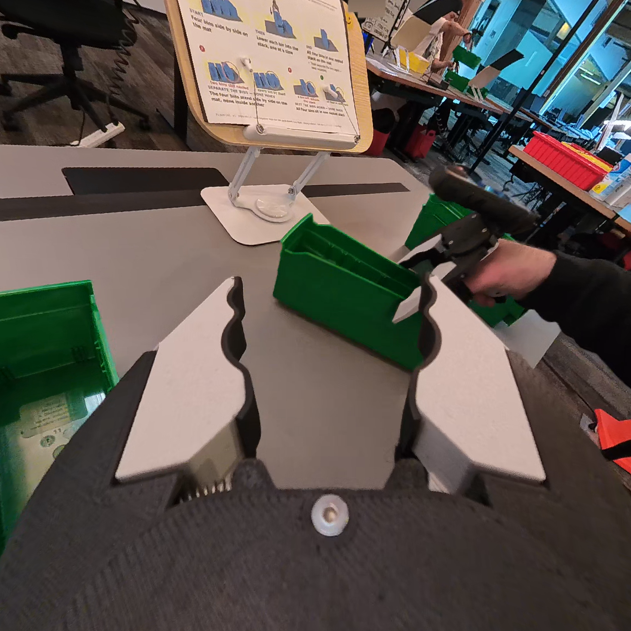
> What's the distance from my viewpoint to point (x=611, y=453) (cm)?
Roughly 72.3cm.
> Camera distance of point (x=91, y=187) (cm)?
About 48.6cm.
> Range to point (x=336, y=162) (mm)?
Approximately 867mm.
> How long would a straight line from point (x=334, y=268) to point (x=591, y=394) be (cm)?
I get 216.6cm.
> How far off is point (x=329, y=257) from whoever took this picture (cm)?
Depth: 46.3cm.
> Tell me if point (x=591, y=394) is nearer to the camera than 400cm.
yes
